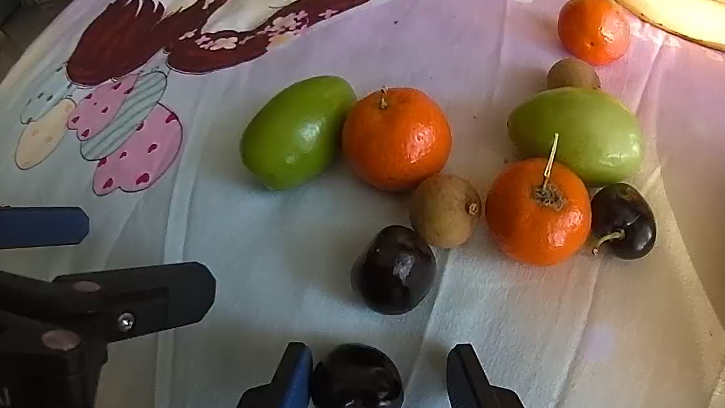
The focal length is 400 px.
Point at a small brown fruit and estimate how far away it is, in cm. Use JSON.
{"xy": [445, 209], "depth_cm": 12.9}
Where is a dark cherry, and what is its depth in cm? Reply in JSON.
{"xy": [356, 385], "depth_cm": 11.2}
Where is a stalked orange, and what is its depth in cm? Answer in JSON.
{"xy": [539, 211], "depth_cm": 11.8}
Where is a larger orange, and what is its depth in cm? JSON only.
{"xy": [396, 139], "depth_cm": 13.4}
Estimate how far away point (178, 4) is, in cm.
25.6
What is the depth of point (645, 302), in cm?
12.1
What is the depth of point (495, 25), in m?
0.184
